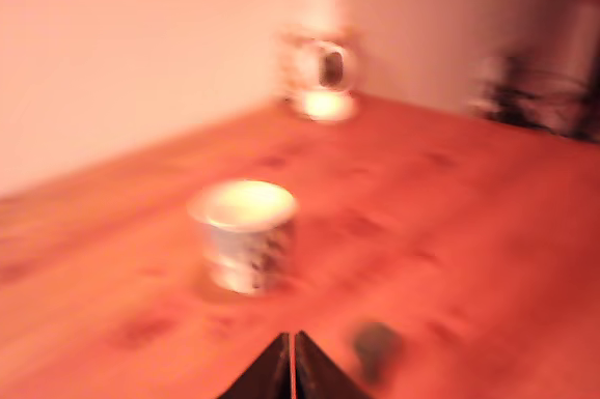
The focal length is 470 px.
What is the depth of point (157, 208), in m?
0.59
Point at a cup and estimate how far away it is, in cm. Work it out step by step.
Location: (235, 257)
Endpoints: (234, 180), (269, 287)
Span in pixels = √((269 − 234)² + (287 − 180)²) = 113 px
Actual span ≈ 11.1 cm
Distance from the camera = focal length × actual span / span in pixels = 470 × 11.1 / 113 = 46.2 cm
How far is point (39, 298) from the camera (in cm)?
46.0
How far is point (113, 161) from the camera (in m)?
0.72
